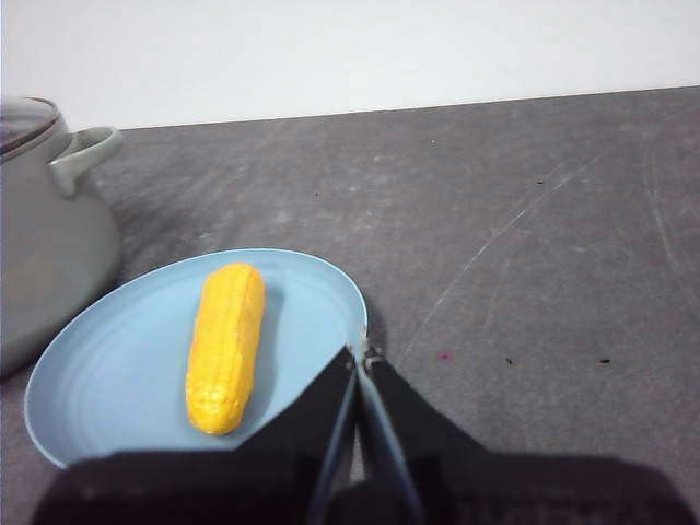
Input: In terms of distance to the camera, which is greater: the surface at x=605, y=236 or the plate near x=98, y=384?
Output: The surface at x=605, y=236
Input: From the camera, how far is the corn near x=226, y=345? (in centimetres)
Output: 27.2 cm
Input: Depth of the surface at x=518, y=272 from the viewer? (in centimetres)
Output: 36.1 cm
Input: Is the surface at x=680, y=361 out past 20 cm from the camera?
Output: Yes
Input: Which has the lower depth value, the surface at x=294, y=281 or the surface at x=199, y=419?
Output: The surface at x=199, y=419
Input: Camera-to-surface at x=299, y=426 range? (in centimetres)
Output: 8.6 cm
Input: Straight-line distance, the surface at x=371, y=275 to the plate near x=98, y=384? (in centimetres)
Output: 19.6 cm
